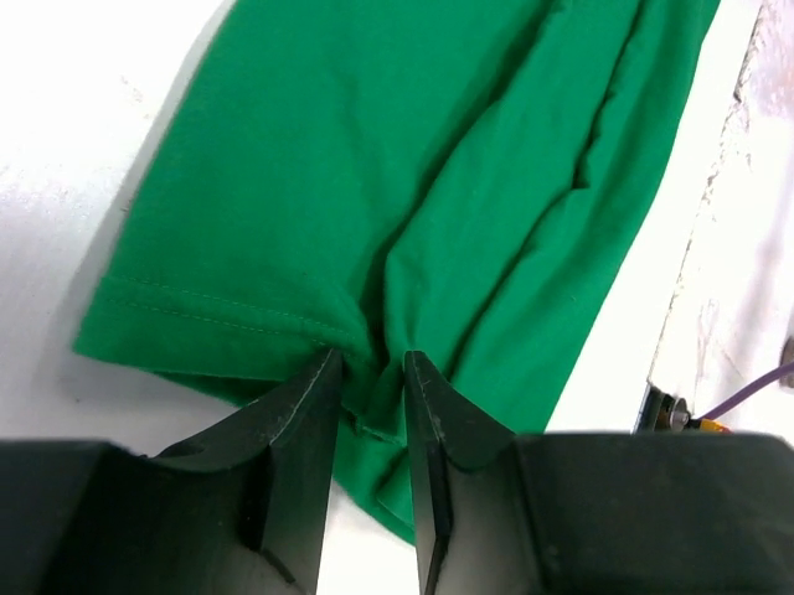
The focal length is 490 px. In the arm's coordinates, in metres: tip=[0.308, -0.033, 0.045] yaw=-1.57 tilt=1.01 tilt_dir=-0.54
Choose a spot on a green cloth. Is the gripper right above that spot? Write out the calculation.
Green cloth: at (385, 179)
Going straight down, the gripper lands at: (350, 354)
Error right in the picture: about 0.017 m
Error up in the picture: about 0.059 m
Picture right, in the arm's axes = (cos(yaw), sin(yaw)) = (cos(-1.57), sin(-1.57)) = (0.001, -1.000)
Picture up, in the arm's axes = (-sin(yaw), cos(yaw)) = (1.000, 0.001)
Move = error right * picture right + error up * picture up = 0.017 * (0.001, -1.000) + 0.059 * (1.000, 0.001) = (0.059, -0.017) m
New position = tip + move = (0.308, -0.033) + (0.059, -0.017) = (0.367, -0.050) m
Length of the move = sqrt(0.059^2 + (-0.017)^2) = 0.061 m
Lined up (within 0.02 m)? 0.061 >= 0.02, so no
